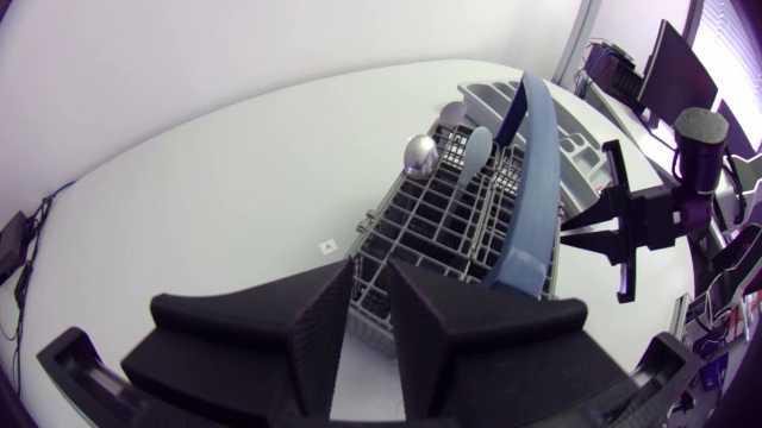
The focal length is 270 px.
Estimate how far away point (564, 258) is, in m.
0.306
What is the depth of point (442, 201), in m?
0.202
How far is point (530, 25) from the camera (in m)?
0.772
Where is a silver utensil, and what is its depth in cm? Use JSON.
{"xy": [422, 153], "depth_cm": 20.9}
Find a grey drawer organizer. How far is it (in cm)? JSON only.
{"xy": [488, 95], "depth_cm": 49.7}
